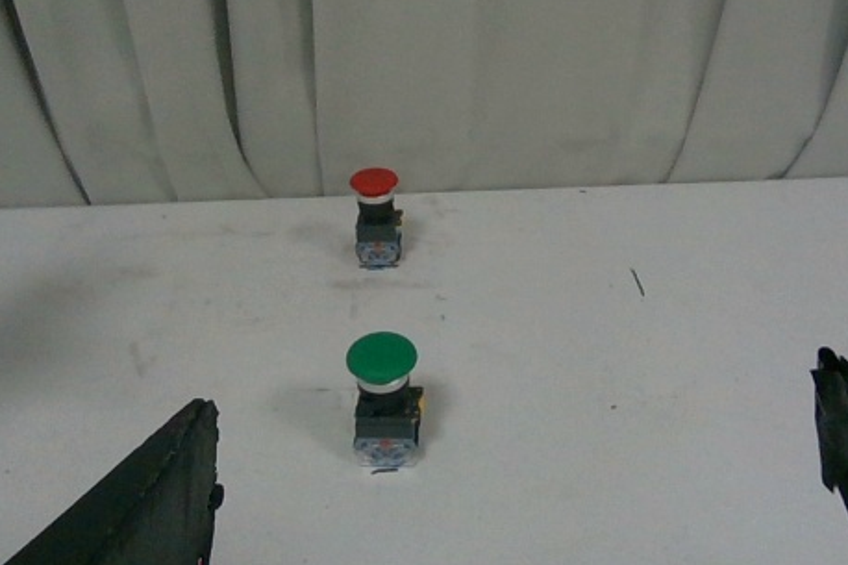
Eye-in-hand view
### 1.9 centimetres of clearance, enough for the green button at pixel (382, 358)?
No

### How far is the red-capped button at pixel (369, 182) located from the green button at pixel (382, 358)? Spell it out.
Twenty-two centimetres

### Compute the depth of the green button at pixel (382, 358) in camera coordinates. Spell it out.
Thirty-nine centimetres

